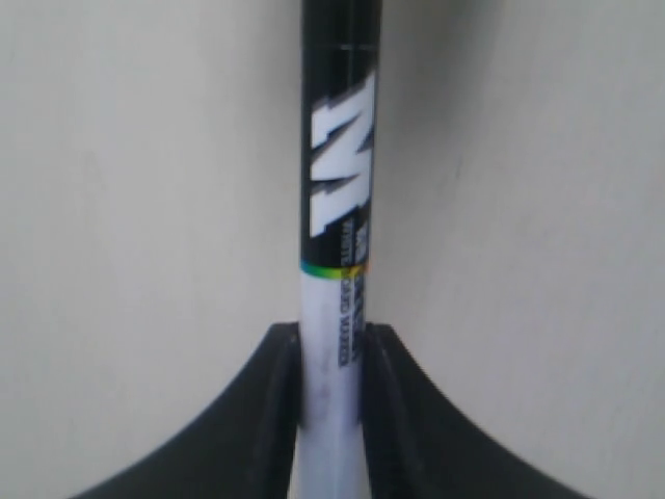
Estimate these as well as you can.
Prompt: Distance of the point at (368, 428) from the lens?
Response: 103 mm

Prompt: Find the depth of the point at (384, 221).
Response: 142 mm

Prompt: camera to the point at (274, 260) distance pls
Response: 163 mm

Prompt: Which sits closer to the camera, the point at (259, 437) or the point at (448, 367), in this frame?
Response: The point at (259, 437)

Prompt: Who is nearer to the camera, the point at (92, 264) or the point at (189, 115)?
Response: The point at (189, 115)

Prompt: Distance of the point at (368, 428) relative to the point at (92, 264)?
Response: 145 mm

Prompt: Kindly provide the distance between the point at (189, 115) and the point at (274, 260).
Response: 53 mm

